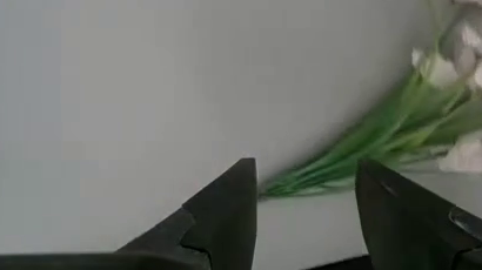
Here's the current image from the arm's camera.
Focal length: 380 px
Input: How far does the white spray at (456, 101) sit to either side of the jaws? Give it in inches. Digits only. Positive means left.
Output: -3.9
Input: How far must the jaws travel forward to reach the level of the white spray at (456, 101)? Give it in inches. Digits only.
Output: 4.7
